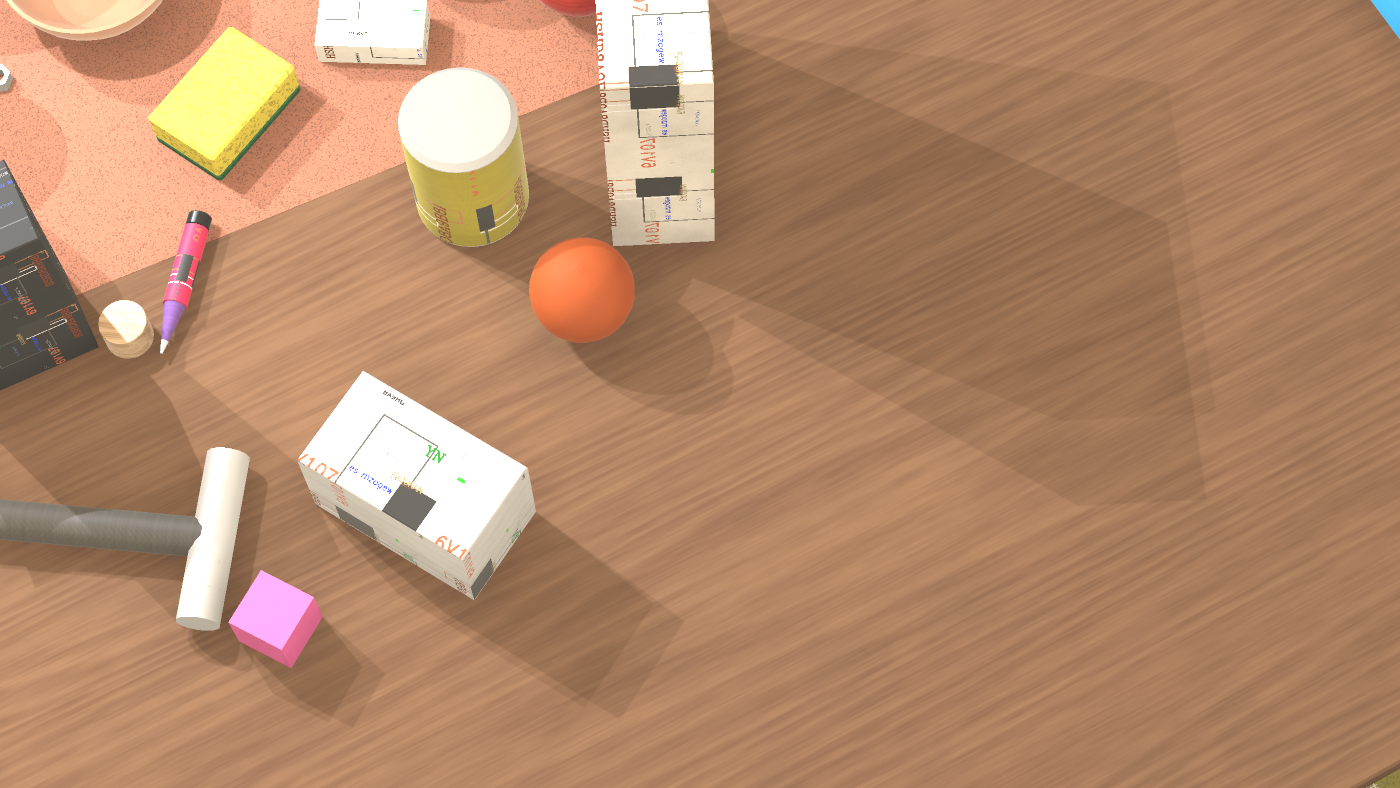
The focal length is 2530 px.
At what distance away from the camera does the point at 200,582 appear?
1.529m

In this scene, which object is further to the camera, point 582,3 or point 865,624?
point 582,3

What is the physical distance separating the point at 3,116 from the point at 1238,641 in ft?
2.862

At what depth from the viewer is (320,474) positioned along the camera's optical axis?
59.24 inches

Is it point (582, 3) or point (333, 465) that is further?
point (582, 3)

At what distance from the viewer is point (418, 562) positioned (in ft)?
5.086

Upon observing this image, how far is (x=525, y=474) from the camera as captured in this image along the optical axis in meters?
1.508

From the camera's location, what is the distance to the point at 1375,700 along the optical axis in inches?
59.93

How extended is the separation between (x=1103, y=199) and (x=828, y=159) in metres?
0.182

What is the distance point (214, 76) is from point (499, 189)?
0.729ft

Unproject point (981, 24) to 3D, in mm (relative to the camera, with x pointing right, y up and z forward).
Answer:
(190, 250, 1710)

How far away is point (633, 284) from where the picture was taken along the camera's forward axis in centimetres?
159.1

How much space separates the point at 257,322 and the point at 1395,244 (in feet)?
2.420

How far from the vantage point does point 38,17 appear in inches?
66.70

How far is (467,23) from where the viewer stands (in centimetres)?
171.3

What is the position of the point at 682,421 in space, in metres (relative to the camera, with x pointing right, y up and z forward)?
(-0.011, -0.017, 1.597)

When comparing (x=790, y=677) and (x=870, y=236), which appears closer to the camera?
(x=790, y=677)
